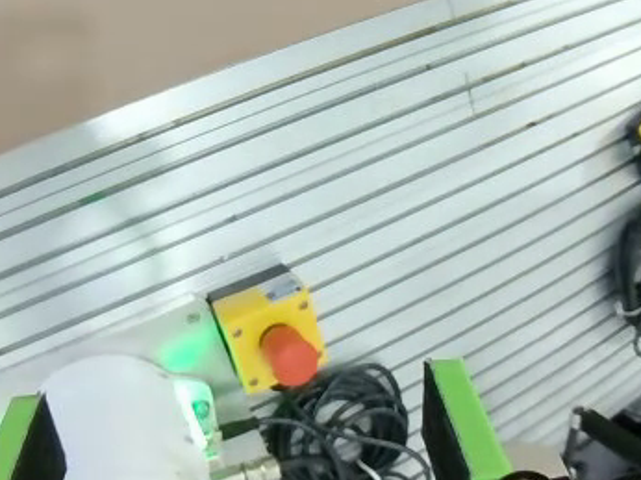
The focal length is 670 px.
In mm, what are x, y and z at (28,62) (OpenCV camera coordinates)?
(-152, -93, 321)

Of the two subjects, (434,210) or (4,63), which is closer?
(4,63)

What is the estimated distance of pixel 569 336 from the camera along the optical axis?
762 millimetres

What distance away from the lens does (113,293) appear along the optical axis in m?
0.526

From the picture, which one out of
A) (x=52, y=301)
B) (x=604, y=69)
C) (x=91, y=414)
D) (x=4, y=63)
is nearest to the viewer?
(x=4, y=63)

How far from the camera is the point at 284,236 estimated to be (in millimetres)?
571

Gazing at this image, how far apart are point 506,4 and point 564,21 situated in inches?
3.02

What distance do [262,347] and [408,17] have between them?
300 mm

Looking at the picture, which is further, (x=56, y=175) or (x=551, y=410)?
(x=551, y=410)

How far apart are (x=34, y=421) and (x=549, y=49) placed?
61.4cm

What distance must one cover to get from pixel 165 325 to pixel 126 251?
2.87 inches

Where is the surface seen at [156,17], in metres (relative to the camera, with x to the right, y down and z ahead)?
(-0.087, -0.120, 0.342)

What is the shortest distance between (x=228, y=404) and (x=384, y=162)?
255mm

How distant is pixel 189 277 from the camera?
21.58 inches

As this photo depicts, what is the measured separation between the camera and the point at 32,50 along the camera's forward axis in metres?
0.321

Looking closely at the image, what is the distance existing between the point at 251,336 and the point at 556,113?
37.9 centimetres

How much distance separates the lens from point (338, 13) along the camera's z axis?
1.259 feet

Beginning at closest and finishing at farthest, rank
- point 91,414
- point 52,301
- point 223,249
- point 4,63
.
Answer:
point 4,63, point 91,414, point 52,301, point 223,249

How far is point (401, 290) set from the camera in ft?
2.094

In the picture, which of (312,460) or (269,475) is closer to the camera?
(269,475)

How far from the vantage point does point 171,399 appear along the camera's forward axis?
1.689 ft

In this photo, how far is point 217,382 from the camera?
0.579 m

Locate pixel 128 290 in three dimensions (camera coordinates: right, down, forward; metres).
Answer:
(-0.154, 0.042, 0.530)
